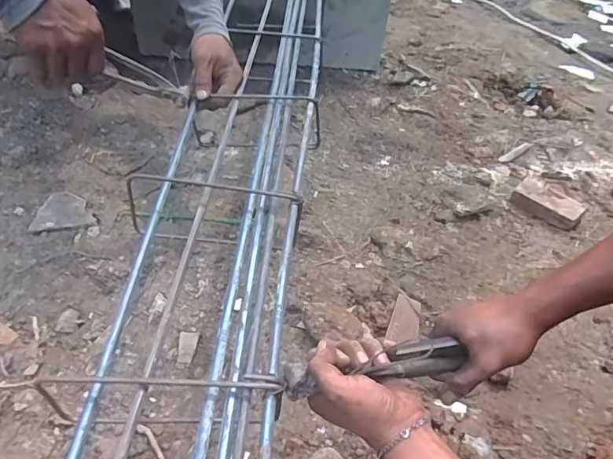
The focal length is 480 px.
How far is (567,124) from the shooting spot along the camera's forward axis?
1134mm

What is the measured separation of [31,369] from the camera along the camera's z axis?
63.2 centimetres

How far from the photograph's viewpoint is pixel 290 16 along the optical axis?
948 mm

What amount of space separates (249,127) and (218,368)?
2.350 feet

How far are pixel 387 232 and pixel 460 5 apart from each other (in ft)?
4.068

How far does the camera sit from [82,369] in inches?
25.09

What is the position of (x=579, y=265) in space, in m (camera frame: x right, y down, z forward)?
(0.231, 0.030, 0.405)

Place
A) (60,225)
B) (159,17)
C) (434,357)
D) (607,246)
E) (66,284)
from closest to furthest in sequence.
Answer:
(607,246) → (434,357) → (66,284) → (60,225) → (159,17)

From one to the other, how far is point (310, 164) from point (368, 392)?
2.123 ft

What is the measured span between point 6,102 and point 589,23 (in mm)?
1775

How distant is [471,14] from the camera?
1.632 metres

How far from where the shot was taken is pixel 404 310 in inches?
27.94

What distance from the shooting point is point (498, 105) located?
1281mm

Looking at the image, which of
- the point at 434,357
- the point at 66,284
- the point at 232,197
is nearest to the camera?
the point at 434,357

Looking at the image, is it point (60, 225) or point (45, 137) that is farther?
point (45, 137)

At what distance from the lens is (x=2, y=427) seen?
0.575 m

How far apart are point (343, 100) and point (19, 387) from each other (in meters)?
0.867

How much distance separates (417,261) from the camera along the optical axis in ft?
2.582

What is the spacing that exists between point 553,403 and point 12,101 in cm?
116.9

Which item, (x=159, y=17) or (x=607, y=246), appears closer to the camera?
(x=607, y=246)

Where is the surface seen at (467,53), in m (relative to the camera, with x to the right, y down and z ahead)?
(0.469, -0.512, 1.399)

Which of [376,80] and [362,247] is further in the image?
[376,80]

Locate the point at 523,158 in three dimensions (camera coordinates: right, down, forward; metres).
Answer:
(0.468, -0.153, 1.033)
